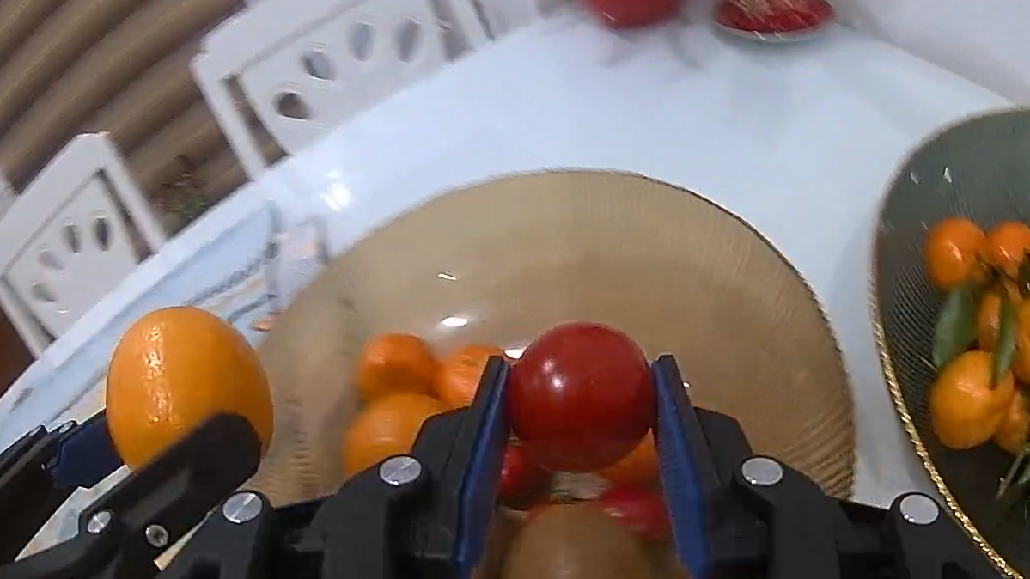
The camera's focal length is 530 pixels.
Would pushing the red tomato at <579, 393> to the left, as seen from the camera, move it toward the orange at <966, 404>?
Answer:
no
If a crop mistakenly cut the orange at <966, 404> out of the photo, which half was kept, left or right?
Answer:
left
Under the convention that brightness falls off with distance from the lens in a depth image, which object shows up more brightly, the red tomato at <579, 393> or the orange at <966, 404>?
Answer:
the red tomato
